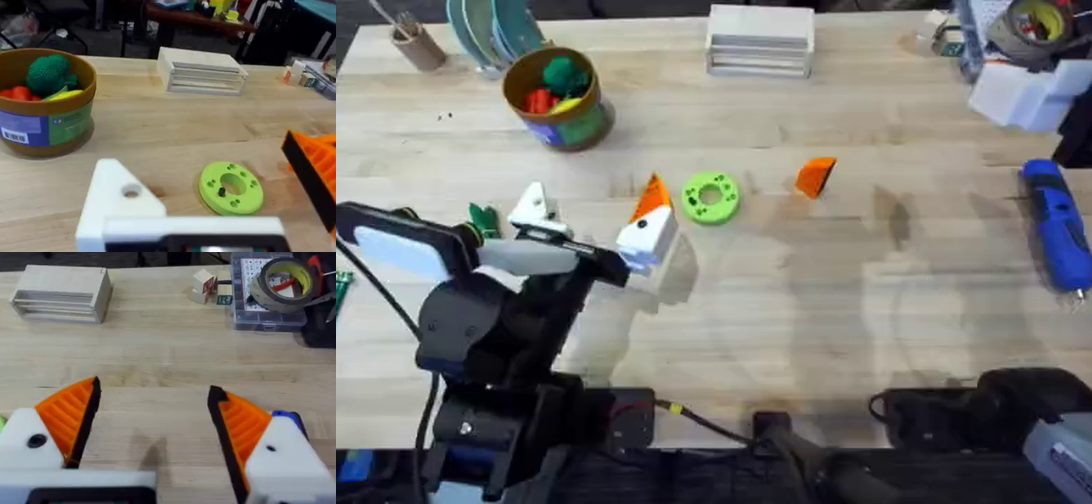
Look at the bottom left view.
Are the camera and the surface at (x=254, y=384) more than 700 mm apart? Reply YES or NO.
NO.

Tell me the distance between the camera and the surface at (x=160, y=400). Give it in mm. A rough figure will do. Just the number.
458

How long would a straight line from the surface at (x=275, y=352) to the surface at (x=241, y=304) be in mm? A rough figure will do. Just the number.
113

Which has the larger depth value, the surface at (x=199, y=479) or the surface at (x=267, y=325)?
surface at (x=267, y=325)

Checking: how far is the surface at (x=142, y=435) from the surface at (x=254, y=384) in mm? A rough figure will do. Just the number.
218

Where along the depth axis is the surface at (x=241, y=304), counting from the camera in mm? A rough figure will do. Just the number.
510

Based on this photo, what's the distance between the surface at (x=199, y=479) and the surface at (x=160, y=400) in mm? A rough figure will do. Just the number.
144

